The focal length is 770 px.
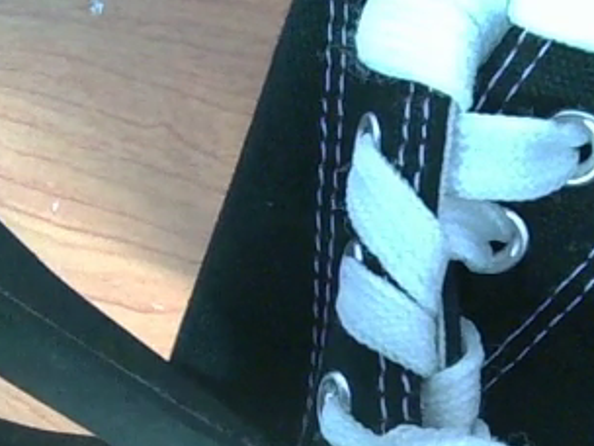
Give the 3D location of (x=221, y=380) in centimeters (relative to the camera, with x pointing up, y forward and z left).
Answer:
(-2.4, 11.7, 1.1)

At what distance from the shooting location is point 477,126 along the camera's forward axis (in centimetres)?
8.6

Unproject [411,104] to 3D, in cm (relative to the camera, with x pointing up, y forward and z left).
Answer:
(1.4, 8.9, -1.3)

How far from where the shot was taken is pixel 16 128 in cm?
21.3

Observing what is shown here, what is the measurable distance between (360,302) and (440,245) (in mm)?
12

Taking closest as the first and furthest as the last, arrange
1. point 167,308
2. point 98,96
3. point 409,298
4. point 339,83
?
point 409,298 → point 339,83 → point 167,308 → point 98,96

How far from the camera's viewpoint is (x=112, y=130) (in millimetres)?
189

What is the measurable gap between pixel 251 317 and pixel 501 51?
5.3 centimetres

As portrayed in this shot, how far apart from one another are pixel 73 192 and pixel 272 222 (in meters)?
0.095

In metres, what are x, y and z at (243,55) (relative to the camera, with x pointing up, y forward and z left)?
(0.035, 0.165, 0.011)

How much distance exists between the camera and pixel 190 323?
12.5cm

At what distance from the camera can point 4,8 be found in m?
0.222

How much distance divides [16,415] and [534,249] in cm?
15.6

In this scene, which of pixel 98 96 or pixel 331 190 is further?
pixel 98 96

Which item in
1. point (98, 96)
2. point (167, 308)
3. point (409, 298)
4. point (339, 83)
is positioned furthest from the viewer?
point (98, 96)

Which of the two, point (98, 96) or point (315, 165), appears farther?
point (98, 96)

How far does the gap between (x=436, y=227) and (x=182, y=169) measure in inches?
3.79

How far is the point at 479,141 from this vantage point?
0.087m

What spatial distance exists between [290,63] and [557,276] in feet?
0.166

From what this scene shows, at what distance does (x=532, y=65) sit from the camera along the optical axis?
3.54 inches

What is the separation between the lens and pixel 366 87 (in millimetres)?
98

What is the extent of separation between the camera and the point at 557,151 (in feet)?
0.289
